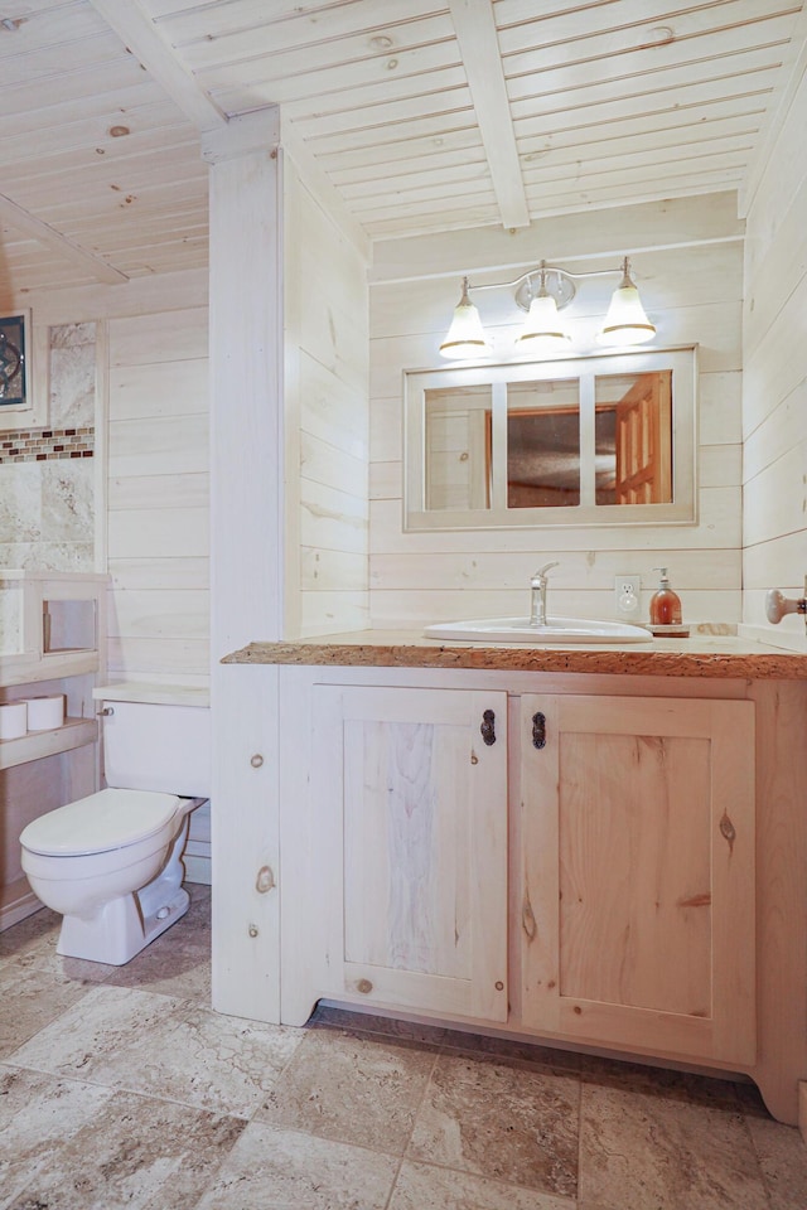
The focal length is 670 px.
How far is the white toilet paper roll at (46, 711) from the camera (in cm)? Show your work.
Edge pixels: (27, 714), (65, 714)
True size ~ 12.7 cm
Size in pixels = 65 - 27 = 38 px
Depth = focal length * true size / size in pixels = 670 * 12.7 / 38 = 223.9 cm
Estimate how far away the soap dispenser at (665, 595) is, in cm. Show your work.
Edge pixels: (663, 567), (667, 627)
True size ~ 16.1 cm
Size in pixels = sqrt((667 - 663)**2 + (627 - 567)**2) = 60 px
Depth = focal length * true size / size in pixels = 670 * 16.1 / 60 = 179.8 cm
